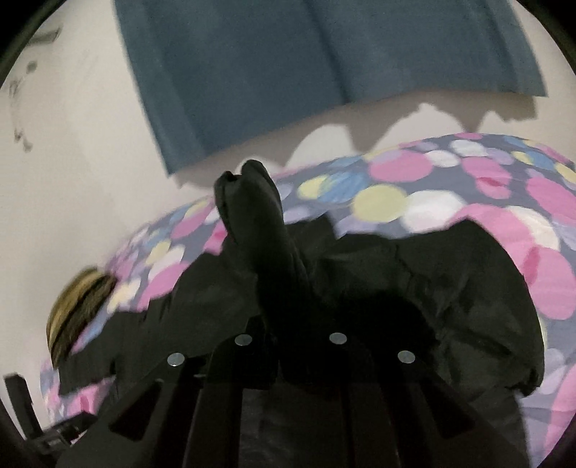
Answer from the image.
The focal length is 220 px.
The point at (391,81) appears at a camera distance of 418 mm.
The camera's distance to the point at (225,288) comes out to 318 mm.
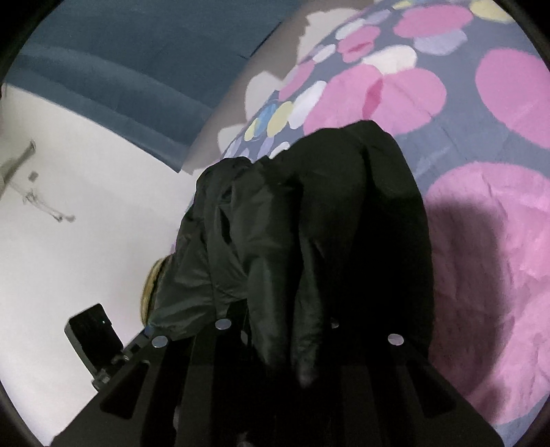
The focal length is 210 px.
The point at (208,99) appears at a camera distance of 620 mm.
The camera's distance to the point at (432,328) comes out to 85 mm.
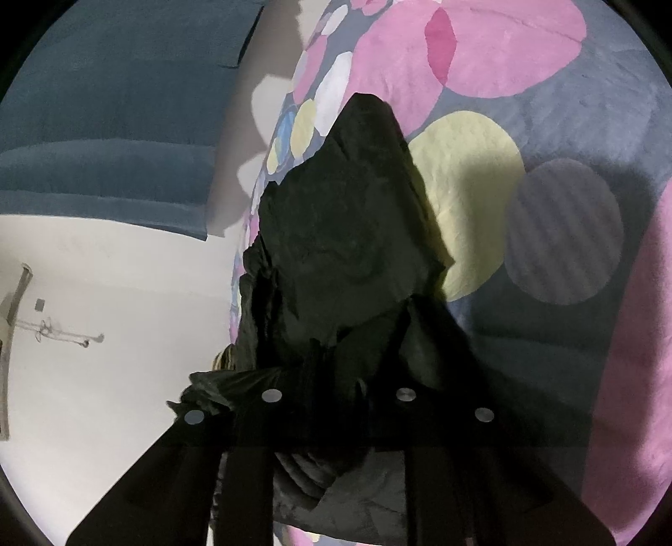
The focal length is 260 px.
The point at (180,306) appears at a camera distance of 1232 mm.
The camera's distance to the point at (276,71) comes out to 495 mm.
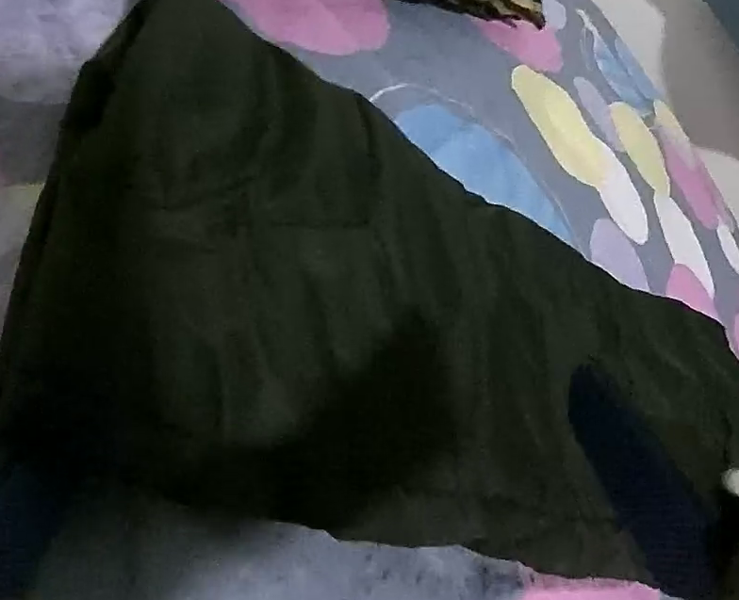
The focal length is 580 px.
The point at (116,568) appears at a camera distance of 98 mm.
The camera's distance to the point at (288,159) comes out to 159 mm.
